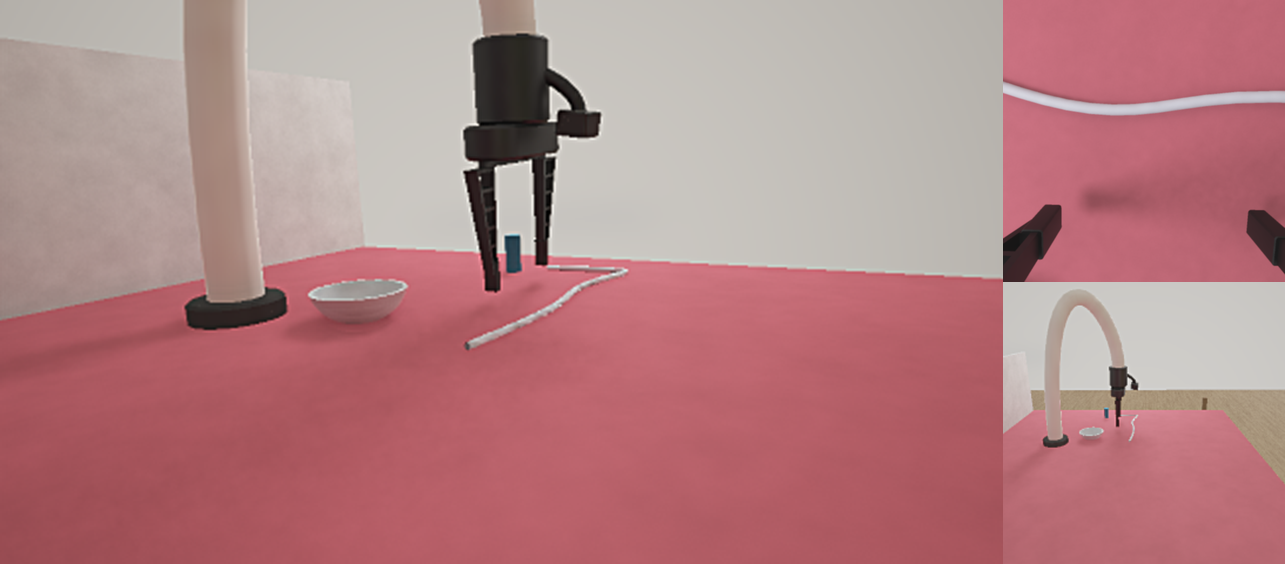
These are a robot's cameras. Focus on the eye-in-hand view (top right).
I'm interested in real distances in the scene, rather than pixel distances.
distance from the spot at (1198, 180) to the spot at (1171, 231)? 3.6 centimeters
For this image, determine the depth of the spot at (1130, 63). 15.0 centimeters
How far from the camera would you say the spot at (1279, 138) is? 15.4 centimeters
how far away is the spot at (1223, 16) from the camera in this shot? 14.4 centimeters
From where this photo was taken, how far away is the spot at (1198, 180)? 16.0 centimeters
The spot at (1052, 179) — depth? 16.4 centimeters
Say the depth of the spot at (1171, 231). 16.6 centimeters
